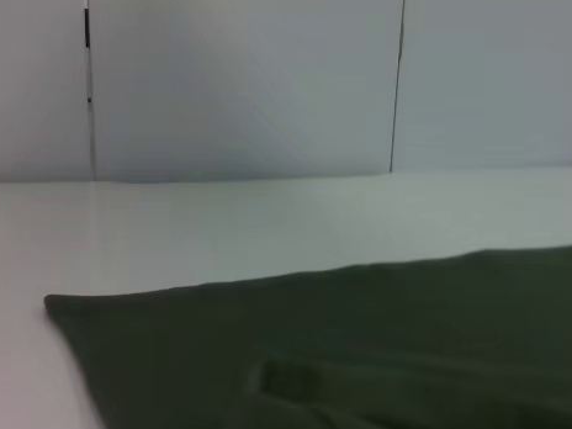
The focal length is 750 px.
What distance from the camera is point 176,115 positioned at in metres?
0.92

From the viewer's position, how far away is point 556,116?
113.7cm

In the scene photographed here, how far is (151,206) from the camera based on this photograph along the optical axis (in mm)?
802

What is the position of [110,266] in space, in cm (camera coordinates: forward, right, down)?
(61.4, -14.2, 4.3)

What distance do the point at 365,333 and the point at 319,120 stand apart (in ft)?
1.75

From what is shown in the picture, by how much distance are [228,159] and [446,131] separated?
1.062 feet

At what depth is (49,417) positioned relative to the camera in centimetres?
38.5

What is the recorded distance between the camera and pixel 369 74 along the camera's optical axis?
3.262ft

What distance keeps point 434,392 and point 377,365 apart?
0.05 metres

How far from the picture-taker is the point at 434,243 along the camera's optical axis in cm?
71.5

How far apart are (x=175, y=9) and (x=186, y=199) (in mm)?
229

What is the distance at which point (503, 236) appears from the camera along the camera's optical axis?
75.0cm

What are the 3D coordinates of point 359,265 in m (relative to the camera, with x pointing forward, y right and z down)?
(0.632, 0.062, 0.043)

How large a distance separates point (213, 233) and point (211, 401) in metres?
0.33

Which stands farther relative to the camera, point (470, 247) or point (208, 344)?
point (470, 247)

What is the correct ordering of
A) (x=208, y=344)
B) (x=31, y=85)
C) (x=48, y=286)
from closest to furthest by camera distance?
(x=208, y=344)
(x=48, y=286)
(x=31, y=85)

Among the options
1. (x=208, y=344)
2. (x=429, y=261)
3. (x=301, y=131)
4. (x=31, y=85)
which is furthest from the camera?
(x=301, y=131)

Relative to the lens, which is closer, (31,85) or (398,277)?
(398,277)

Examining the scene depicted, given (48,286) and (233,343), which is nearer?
(233,343)

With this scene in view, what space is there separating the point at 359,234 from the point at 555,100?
0.55 metres

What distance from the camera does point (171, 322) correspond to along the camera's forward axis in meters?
0.50

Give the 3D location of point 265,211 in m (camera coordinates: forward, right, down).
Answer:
(0.806, -0.022, -0.003)

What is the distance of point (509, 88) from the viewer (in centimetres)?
109.0
